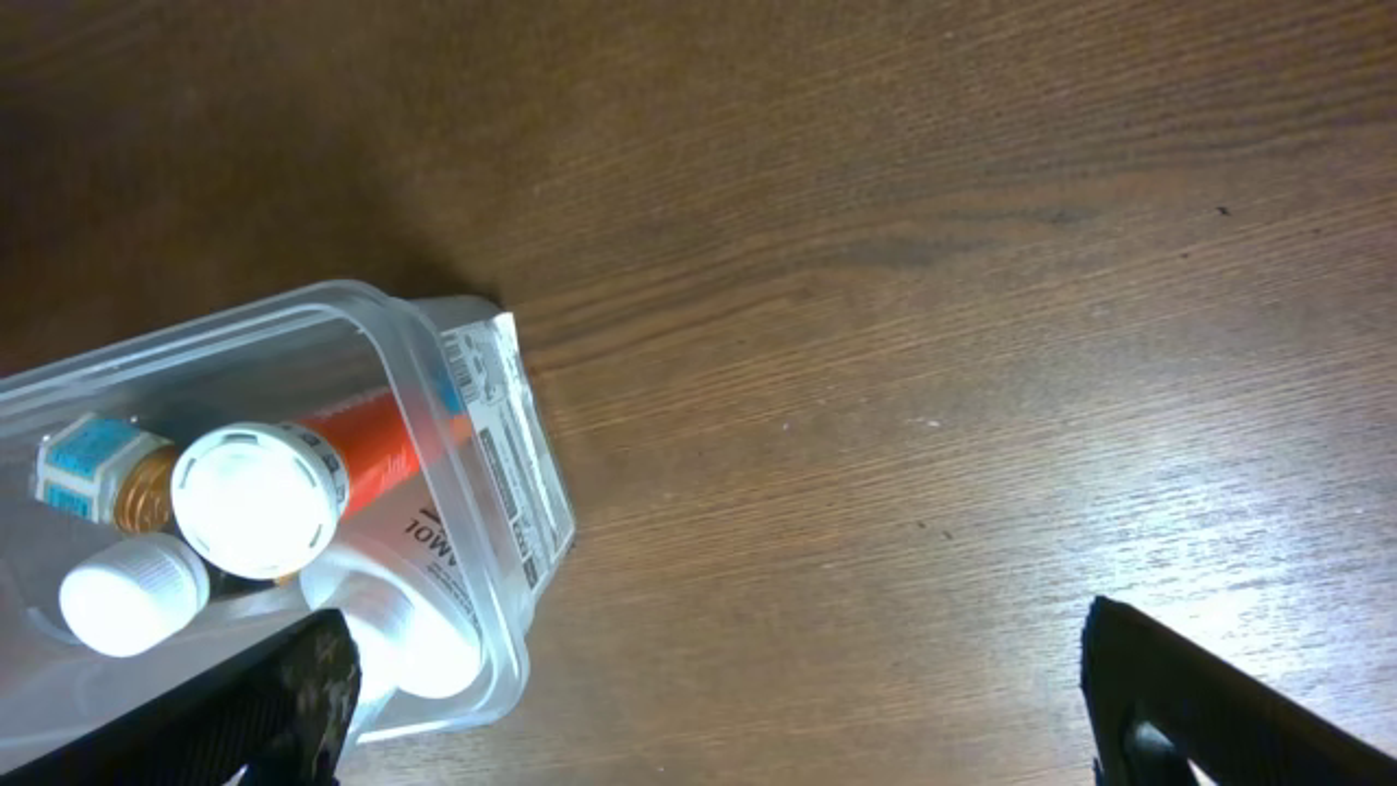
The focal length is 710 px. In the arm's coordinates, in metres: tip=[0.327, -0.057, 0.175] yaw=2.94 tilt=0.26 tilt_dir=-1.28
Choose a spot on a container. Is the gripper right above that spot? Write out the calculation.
Container: pixel (293, 352)
Going straight down, the gripper lands at: (754, 386)
Error right in the picture ≈ -0.194 m
Error up in the picture ≈ 0.009 m
Picture right, in the arm's axes = (cos(yaw), sin(yaw)) = (cos(2.94), sin(2.94)) = (-0.980, 0.200)
Picture up, in the arm's axes = (-sin(yaw), cos(yaw)) = (-0.200, -0.980)
Move = error right · picture right + error up · picture up = -0.194 · (-0.980, 0.200) + 0.009 · (-0.200, -0.980) = (0.188, -0.048) m
New position = tip + move = (0.327, -0.057) + (0.188, -0.048) = (0.515, -0.105) m
Distance to move = √(0.188² + (-0.048)²) = 0.194 m
Lined up (within 0.02 m)? 0.194 ≥ 0.02, so no
